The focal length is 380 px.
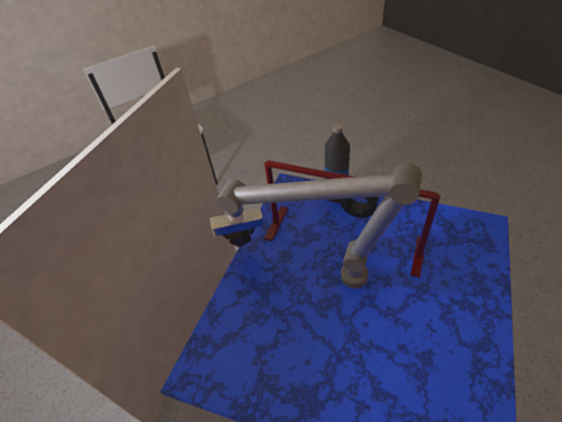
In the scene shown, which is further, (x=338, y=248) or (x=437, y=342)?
(x=338, y=248)

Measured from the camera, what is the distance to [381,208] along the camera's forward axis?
906 millimetres

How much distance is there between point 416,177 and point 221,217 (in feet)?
1.942

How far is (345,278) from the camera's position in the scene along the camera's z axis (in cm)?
115.2

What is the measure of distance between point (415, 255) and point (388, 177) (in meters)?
0.469

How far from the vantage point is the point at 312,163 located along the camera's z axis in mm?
2773

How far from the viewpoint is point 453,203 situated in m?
2.388

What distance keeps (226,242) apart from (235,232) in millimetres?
818

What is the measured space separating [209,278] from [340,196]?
1197 mm

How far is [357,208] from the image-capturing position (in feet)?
3.899

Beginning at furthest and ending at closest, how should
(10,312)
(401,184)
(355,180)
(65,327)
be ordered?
(65,327) → (10,312) → (355,180) → (401,184)

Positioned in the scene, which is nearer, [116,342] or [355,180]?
[355,180]

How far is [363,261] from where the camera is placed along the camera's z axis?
1071 millimetres

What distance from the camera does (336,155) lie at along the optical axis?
125.2 centimetres

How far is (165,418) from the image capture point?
170.9 cm

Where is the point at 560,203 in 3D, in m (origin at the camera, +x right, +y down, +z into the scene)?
(1.794, -0.048, 2.304)

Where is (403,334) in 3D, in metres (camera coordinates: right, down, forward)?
(0.347, 0.349, 1.050)
